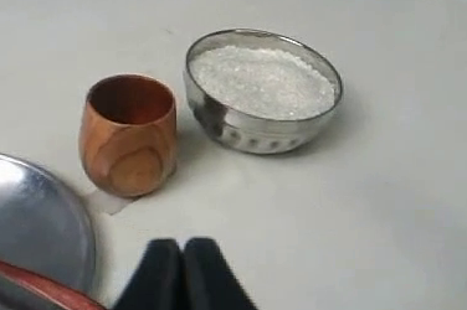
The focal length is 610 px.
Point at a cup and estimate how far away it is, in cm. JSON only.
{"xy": [128, 130], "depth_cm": 42.9}
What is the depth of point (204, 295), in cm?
9.2
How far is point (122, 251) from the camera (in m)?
0.437
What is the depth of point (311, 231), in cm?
47.5
